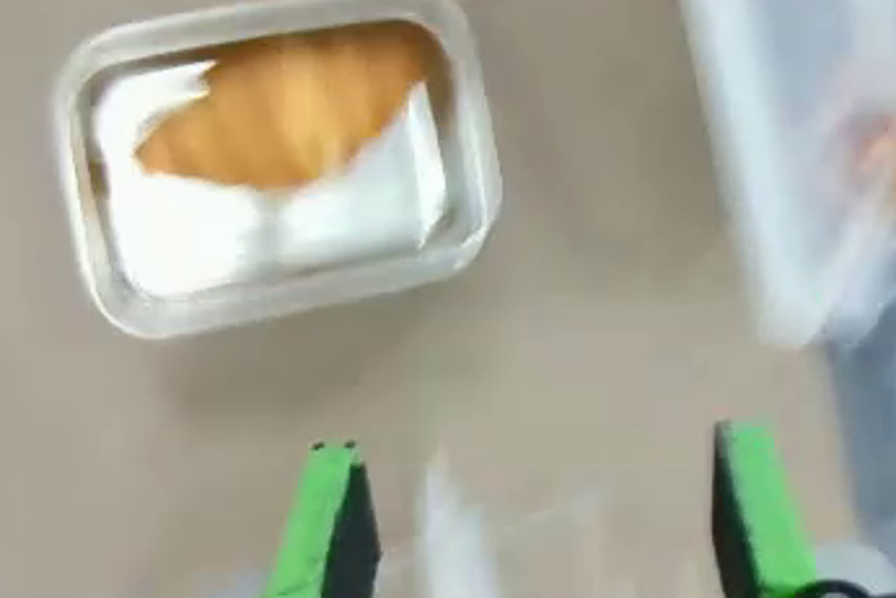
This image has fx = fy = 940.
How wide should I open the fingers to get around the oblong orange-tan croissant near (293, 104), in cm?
6.9
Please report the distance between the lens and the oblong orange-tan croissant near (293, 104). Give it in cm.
40.0
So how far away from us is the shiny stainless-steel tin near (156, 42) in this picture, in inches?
15.3
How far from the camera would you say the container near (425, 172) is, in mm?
473
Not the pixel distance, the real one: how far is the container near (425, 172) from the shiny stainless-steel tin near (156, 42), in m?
0.150
